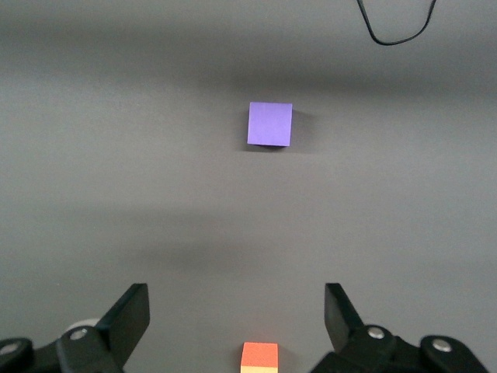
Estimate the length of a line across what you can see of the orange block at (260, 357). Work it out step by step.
True size ≈ 6.2 cm
Edges: (241, 357), (278, 357)
Size in pixels = 278 − 241 = 37 px
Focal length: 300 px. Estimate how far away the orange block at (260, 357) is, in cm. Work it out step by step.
Distance = focal length × true size ÷ size in pixels = 300 × 6.2 ÷ 37 = 50.3 cm
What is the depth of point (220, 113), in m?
0.495
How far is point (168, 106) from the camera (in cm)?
50.0
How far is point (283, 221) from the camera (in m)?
0.510
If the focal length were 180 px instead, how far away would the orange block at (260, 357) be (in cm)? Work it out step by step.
Distance = focal length × true size ÷ size in pixels = 180 × 6.2 ÷ 37 = 30.2 cm
